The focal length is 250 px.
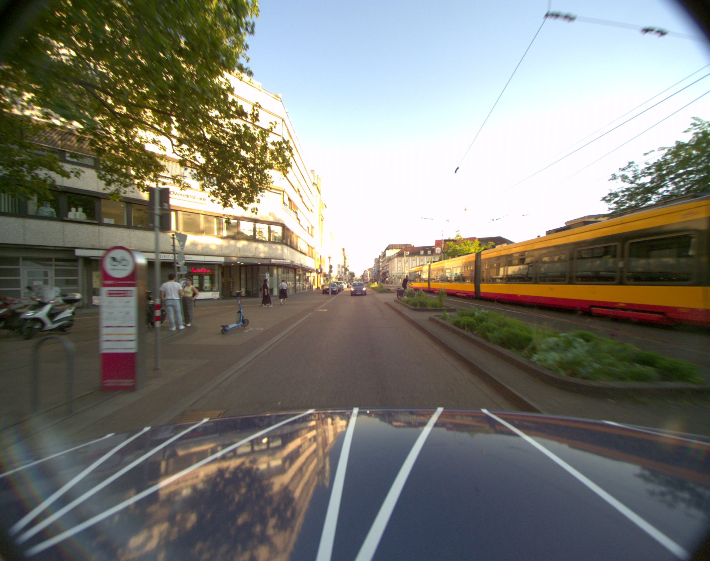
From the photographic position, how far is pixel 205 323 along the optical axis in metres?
9.89

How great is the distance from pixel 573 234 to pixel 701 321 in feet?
14.4

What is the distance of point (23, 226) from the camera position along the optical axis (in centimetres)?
1286

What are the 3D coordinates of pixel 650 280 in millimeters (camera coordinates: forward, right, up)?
(7085, 8352, 82)

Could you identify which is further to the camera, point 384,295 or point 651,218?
point 384,295

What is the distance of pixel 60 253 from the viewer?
560 inches

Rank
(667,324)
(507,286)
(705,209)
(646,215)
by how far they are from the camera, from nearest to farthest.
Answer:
(705,209), (667,324), (646,215), (507,286)

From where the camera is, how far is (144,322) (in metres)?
3.99

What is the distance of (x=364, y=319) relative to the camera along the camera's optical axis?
1064cm

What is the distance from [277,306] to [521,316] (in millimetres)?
13606

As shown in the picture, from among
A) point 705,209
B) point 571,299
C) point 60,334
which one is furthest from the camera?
point 571,299

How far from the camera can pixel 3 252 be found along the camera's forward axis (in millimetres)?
12856

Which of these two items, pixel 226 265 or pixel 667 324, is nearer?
pixel 667 324

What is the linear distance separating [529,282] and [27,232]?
25768 millimetres

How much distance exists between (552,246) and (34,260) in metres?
25.8

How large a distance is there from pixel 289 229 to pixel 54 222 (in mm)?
14853

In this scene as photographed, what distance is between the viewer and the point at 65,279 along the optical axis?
47.2 feet

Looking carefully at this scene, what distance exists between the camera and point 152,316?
4194mm

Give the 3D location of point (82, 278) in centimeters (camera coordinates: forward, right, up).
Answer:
(1483, -1628, 28)

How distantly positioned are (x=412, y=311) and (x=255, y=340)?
6517mm

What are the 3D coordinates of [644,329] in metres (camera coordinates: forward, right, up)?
(7.28, 8.40, -1.35)

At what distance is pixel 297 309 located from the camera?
1501 centimetres

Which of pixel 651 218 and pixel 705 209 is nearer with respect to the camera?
pixel 705 209
